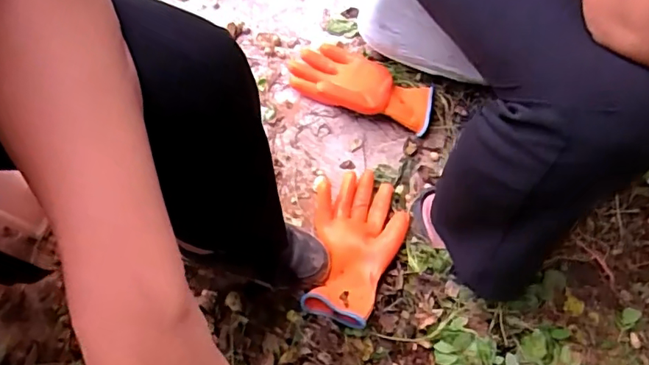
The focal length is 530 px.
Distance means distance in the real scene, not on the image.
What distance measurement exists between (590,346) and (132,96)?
695 mm

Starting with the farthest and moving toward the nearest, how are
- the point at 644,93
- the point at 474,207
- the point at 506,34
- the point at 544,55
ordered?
the point at 474,207 > the point at 506,34 > the point at 544,55 > the point at 644,93

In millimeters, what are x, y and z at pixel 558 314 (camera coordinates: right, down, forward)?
(332, 187, 749)

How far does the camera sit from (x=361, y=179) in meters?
0.84

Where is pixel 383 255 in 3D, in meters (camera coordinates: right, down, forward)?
(0.084, 0.104, 0.747)

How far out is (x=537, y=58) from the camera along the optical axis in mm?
499

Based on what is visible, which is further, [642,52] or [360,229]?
[360,229]

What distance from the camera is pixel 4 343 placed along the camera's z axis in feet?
2.33

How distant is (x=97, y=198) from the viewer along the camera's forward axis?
0.881 feet

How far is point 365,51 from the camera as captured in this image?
0.95 metres

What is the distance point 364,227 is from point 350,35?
0.38m

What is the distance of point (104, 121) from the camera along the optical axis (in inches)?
11.13

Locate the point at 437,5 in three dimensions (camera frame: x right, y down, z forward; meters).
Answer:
(0.131, -0.205, 0.611)

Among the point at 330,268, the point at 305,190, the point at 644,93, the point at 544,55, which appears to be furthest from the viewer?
the point at 305,190

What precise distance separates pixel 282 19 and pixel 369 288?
0.55 metres

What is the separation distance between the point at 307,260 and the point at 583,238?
425mm

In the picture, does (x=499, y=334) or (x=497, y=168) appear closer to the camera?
(x=497, y=168)

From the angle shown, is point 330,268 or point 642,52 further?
point 330,268

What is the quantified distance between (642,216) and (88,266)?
86.9 cm

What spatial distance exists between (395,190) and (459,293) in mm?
195

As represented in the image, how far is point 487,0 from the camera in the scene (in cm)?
57.5

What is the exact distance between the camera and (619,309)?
2.494 feet

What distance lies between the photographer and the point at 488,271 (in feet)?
2.04
